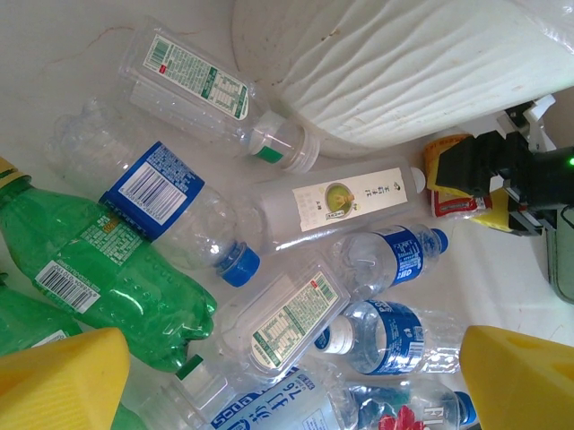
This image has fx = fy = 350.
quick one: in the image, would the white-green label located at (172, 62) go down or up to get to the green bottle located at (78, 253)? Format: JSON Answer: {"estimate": "down"}
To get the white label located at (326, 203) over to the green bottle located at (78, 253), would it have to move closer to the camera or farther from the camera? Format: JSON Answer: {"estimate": "closer"}
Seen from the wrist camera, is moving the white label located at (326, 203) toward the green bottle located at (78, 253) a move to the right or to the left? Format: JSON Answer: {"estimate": "left"}
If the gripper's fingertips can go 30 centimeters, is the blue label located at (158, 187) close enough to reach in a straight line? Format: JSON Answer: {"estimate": true}
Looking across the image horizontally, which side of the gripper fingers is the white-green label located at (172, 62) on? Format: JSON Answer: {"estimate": "left"}
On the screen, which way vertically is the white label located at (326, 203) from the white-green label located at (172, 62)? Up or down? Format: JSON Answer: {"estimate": "down"}
